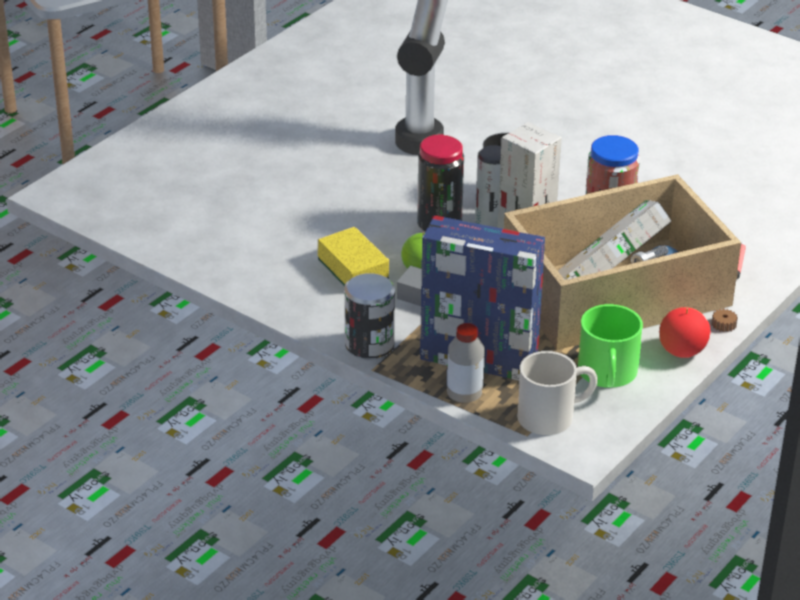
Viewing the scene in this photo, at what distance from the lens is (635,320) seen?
292.2cm

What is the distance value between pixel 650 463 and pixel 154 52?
69.68 inches

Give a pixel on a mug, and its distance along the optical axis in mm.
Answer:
(610,344), 2869 mm

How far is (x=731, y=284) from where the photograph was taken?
304.9cm

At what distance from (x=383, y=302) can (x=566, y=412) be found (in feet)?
1.025

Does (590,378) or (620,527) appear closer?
(590,378)

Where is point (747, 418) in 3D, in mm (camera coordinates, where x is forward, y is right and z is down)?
(3853, 669, 228)

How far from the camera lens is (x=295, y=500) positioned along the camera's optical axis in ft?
11.997

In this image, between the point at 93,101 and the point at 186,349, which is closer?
the point at 186,349

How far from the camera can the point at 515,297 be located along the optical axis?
111.85 inches

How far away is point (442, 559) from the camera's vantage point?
11.607 ft

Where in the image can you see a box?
(528,169)

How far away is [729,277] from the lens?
3.039m

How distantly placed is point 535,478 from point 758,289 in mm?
755

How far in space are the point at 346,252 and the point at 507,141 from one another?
0.303 m

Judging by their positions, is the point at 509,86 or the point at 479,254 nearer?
the point at 479,254

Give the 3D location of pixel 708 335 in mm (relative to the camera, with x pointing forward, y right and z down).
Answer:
(2949, 454, 52)

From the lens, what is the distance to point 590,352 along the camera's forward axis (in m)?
2.895

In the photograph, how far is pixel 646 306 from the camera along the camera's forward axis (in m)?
3.006
